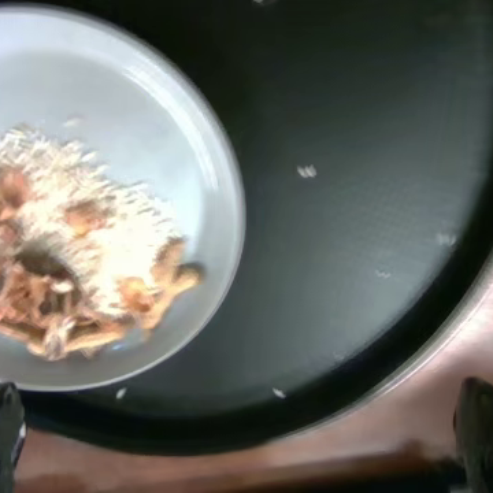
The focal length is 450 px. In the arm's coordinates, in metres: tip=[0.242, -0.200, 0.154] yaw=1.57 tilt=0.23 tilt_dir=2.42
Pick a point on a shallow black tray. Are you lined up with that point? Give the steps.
Shallow black tray: at (371, 91)
Where the gripper would land: (197, 230)
Gap right in the image ≈ 0.093 m
Gap up in the image ≈ 0.075 m
Image right, in the arm's axes = (cos(yaw), sin(yaw)) = (cos(1.57), sin(1.57)) = (0.001, 1.000)
Image up, in the arm's axes = (-sin(yaw), cos(yaw)) = (-1.000, 0.001)
Move = gap right * image right + gap up * image up = 0.093 * (0.001, 1.000) + 0.075 * (-1.000, 0.001) = (-0.075, 0.093) m
Target = tip + move = (0.242, -0.200) + (-0.075, 0.093) = (0.167, -0.107) m
Distance to move = sqrt((-0.075)^2 + 0.093^2) = 0.119 m
Lined up (within 0.02 m)? 0.119 >= 0.02, so no
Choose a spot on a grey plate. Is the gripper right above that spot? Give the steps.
Grey plate: at (3, 67)
Where the gripper would land: (197, 230)
Gap right in the image ≈ -0.090 m
Gap up in the image ≈ 0.081 m
Image right, in the arm's axes = (cos(yaw), sin(yaw)) = (cos(1.57), sin(1.57)) = (0.001, 1.000)
Image up, in the arm's axes = (-sin(yaw), cos(yaw)) = (-1.000, 0.001)
Move = gap right * image right + gap up * image up = -0.090 * (0.001, 1.000) + 0.081 * (-1.000, 0.001) = (-0.081, -0.090) m
Target = tip + move = (0.242, -0.200) + (-0.081, -0.090) = (0.161, -0.290) m
Distance to move = sqrt((-0.081)^2 + (-0.090)^2) = 0.121 m
Lined up (within 0.02 m)? 0.121 >= 0.02, so no
